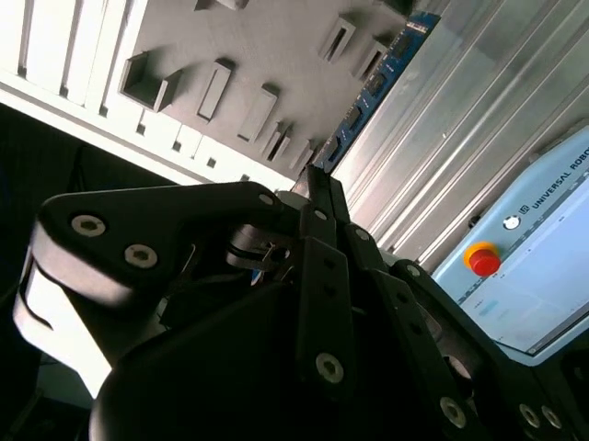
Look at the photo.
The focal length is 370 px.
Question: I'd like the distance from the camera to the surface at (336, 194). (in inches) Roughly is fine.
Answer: 6 inches

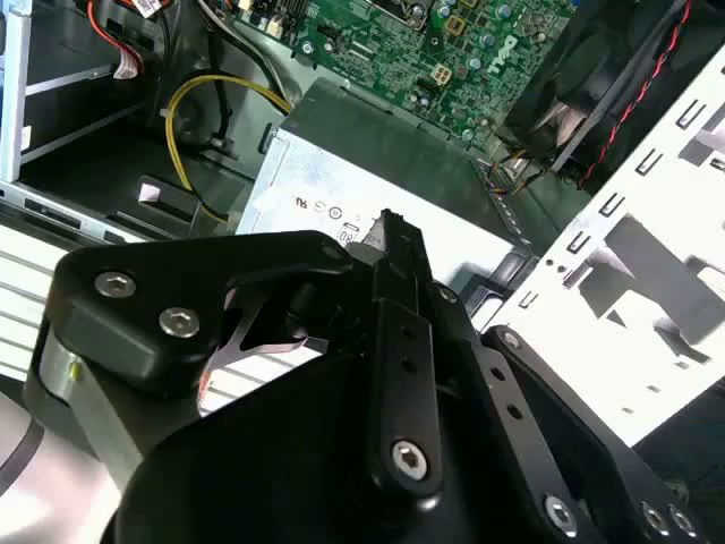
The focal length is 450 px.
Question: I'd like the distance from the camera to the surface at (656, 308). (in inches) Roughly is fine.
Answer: 17 inches

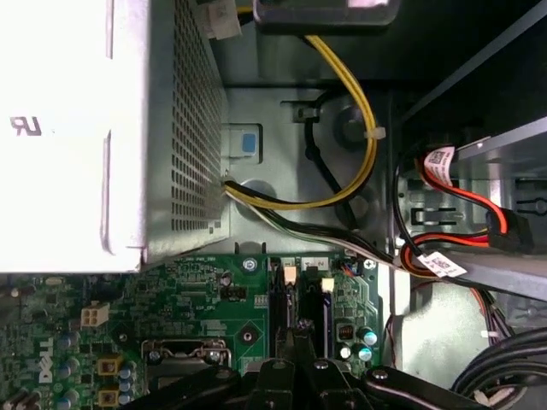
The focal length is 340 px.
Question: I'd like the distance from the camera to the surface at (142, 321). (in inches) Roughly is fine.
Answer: 8 inches

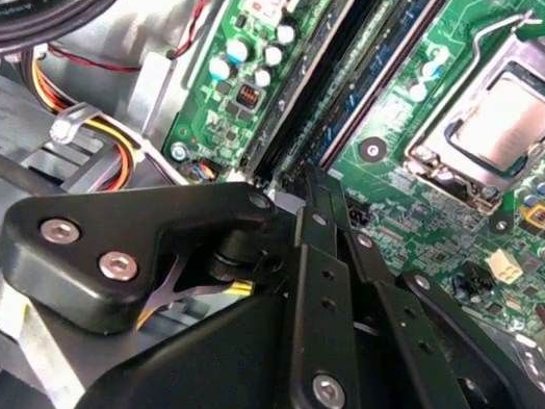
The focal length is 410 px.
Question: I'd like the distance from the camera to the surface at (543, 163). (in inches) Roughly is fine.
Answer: 7 inches

